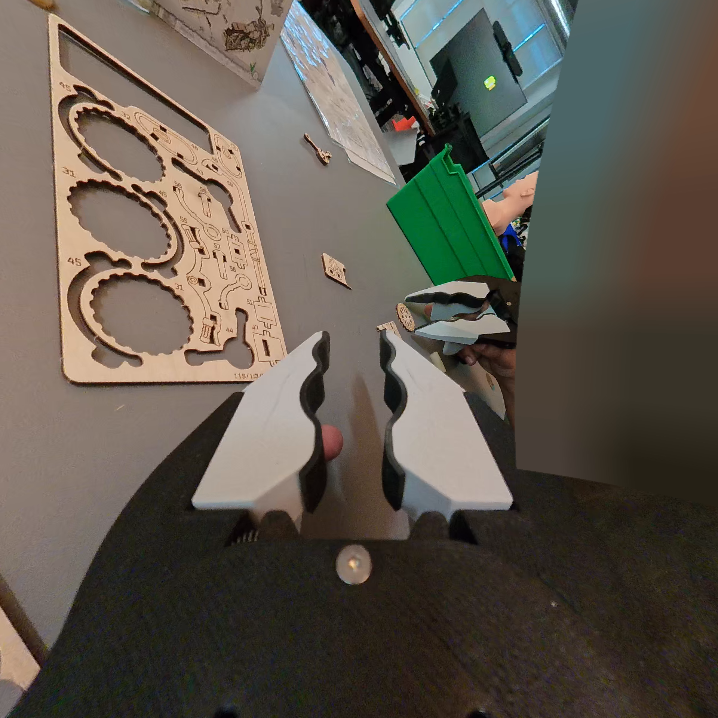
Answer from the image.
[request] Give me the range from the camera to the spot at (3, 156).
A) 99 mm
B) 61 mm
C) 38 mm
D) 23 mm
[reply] A
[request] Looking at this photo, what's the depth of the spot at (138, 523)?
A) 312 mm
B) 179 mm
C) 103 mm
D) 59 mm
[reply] D
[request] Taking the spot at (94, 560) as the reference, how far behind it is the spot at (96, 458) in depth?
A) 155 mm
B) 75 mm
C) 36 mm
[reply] C
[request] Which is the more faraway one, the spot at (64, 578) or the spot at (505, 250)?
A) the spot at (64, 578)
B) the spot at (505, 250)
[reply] B
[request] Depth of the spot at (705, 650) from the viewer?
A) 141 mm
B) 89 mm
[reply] A
